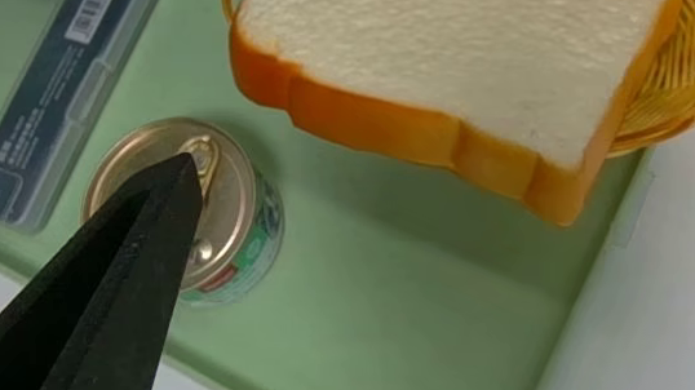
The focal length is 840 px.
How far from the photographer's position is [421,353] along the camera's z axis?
0.301 m

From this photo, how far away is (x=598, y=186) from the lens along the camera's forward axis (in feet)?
0.988

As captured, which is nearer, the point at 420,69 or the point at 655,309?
the point at 420,69

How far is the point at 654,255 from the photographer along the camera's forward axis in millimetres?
290

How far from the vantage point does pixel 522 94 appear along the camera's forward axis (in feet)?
0.777

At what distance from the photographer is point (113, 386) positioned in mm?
89

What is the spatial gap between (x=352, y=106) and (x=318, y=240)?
0.091 metres

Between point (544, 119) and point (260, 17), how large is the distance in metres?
0.101

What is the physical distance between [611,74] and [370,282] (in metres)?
0.122

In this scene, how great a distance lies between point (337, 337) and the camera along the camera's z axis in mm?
312

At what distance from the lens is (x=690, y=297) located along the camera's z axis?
0.281 meters

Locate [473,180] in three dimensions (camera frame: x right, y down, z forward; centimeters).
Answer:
(3.7, -0.4, 23.8)

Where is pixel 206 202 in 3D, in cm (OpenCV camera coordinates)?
(-4.9, 0.3, 30.5)

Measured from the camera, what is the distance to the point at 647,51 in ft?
0.847

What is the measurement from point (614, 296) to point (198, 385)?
0.158m

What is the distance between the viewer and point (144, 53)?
1.235 feet

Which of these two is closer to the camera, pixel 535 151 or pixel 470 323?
pixel 535 151

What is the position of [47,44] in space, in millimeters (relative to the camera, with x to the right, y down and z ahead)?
(-125, -63, 373)

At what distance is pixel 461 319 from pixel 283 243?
7.6 centimetres

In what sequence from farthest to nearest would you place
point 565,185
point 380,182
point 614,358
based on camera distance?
point 380,182, point 614,358, point 565,185

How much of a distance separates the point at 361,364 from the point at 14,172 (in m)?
0.164

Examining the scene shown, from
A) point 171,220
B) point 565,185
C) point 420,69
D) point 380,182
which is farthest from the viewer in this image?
point 380,182

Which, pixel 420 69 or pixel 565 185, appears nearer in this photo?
pixel 565 185
